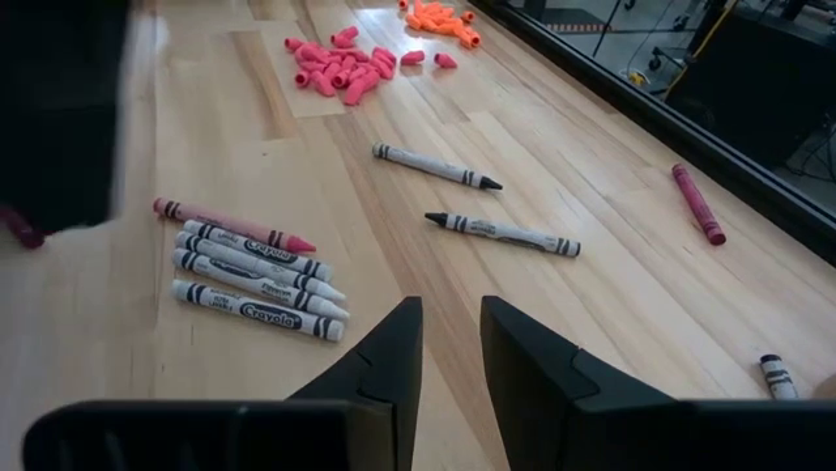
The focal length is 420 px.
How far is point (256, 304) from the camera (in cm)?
18.7
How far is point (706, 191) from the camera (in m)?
0.32
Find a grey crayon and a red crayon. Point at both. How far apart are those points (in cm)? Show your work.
Grey crayon: pixel (387, 152), depth ≈ 29.0 cm
Red crayon: pixel (689, 190), depth ≈ 30.3 cm
Offset in the image plane ≈ 21.9 cm
Depth offset = 30.3 − 29.0 = 1.3 cm
Straight-line distance = √(offset in the image plane² + depth offset²) = √(21.9² + 1.3²) = 21.9 cm
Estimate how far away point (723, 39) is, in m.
1.92
